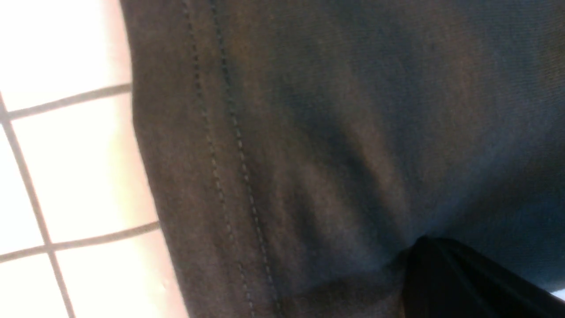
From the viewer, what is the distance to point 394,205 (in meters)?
0.11

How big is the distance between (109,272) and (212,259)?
0.04 m

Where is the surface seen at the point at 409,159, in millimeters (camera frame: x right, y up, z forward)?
(33, 1, 106)

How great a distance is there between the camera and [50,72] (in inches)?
4.23

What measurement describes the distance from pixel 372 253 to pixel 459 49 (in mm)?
59

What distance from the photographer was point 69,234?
0.12 metres

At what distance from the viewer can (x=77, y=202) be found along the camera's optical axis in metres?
0.12

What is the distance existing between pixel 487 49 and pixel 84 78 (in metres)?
0.11

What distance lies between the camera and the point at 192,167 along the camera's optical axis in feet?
0.34

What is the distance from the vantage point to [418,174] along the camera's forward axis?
0.348 ft

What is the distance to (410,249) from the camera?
109mm

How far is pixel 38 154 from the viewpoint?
11.1cm

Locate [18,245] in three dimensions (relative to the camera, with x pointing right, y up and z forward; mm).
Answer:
(-77, -24, 116)

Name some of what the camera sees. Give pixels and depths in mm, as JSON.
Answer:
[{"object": "stitched hem", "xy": [230, 146], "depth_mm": 103}, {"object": "tablecloth", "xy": [66, 168], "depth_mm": 113}]

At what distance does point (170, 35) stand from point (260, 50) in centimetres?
2.4
